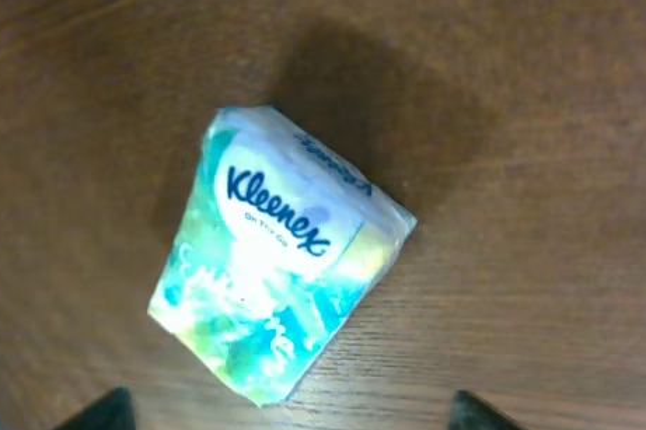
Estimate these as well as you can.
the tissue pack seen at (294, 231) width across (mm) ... 54
